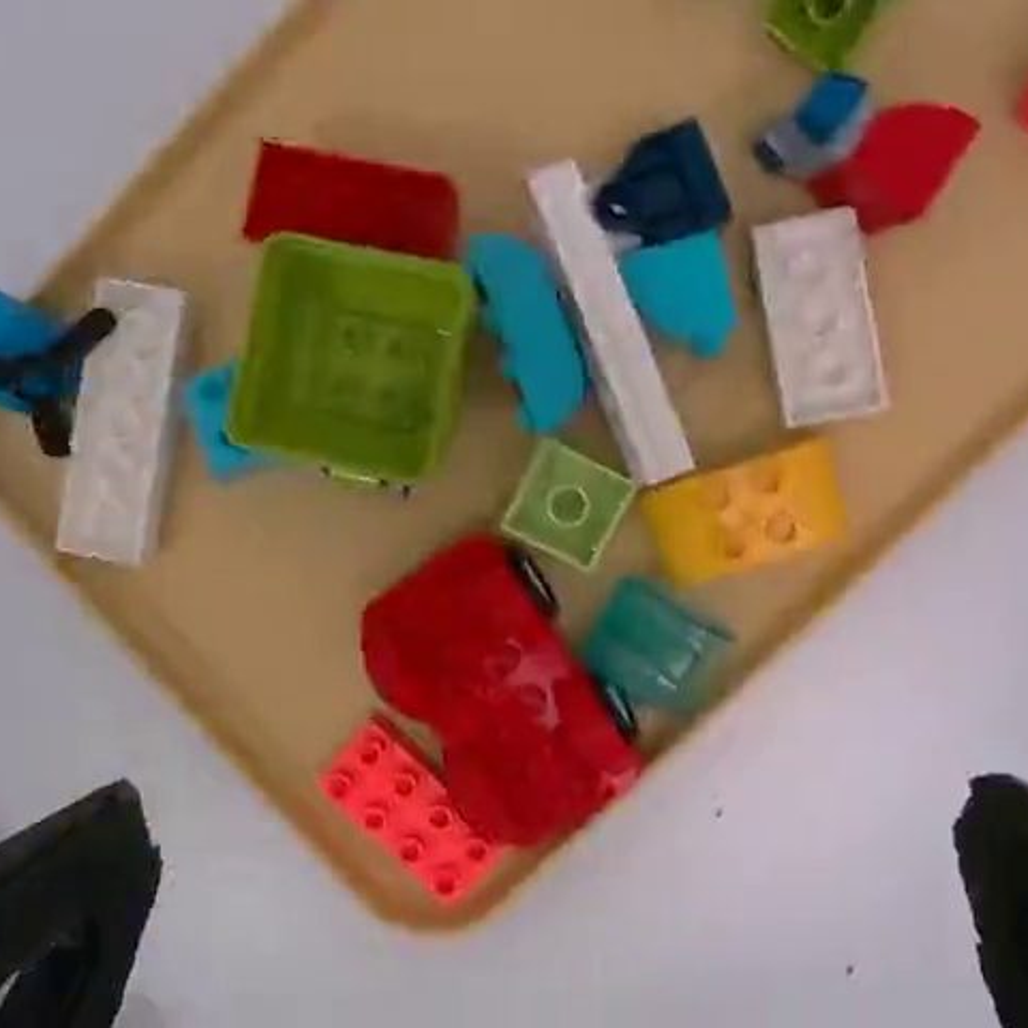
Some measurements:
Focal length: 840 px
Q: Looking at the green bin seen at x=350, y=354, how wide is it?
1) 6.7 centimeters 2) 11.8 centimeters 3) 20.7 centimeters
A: 1
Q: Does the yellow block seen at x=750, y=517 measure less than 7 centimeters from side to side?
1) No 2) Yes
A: 2
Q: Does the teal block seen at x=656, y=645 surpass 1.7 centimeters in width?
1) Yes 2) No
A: 1
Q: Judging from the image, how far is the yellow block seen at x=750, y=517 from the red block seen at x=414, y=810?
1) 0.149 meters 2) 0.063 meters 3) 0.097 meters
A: 1
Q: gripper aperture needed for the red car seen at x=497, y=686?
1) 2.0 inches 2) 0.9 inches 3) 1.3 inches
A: 1
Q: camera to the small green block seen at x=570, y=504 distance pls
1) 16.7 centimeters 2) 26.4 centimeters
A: 2
